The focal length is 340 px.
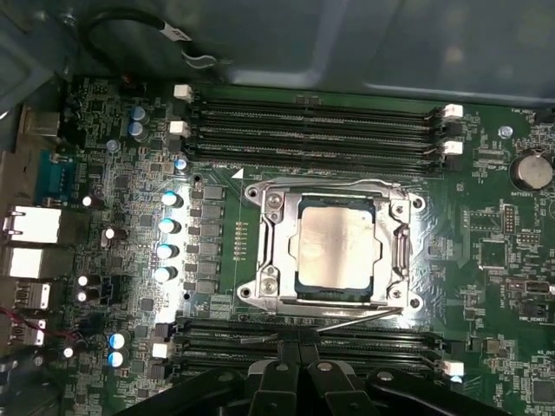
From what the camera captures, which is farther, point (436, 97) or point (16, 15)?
point (436, 97)

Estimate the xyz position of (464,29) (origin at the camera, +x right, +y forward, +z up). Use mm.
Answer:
(79, 144, 78)

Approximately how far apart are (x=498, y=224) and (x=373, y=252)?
7.8 cm

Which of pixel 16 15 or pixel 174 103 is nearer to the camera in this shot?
pixel 16 15

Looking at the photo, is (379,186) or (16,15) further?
(379,186)

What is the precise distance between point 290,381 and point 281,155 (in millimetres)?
127

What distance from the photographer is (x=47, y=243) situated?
169 mm

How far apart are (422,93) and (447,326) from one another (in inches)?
5.34

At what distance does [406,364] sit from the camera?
187 mm

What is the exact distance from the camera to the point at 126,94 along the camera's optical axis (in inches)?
7.99

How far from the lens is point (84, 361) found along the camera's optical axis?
18.7 centimetres

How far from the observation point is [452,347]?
173 millimetres

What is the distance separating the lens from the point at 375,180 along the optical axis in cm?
19.6

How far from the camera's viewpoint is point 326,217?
0.19 metres

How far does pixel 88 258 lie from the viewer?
19.2 centimetres

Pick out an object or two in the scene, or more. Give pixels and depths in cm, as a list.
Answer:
- cpu (336,247): 18.8 cm
- metal-framed socket (270,251): 19.0 cm

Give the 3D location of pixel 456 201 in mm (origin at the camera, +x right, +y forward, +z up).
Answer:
(105, 200, 6)

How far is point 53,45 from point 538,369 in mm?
298
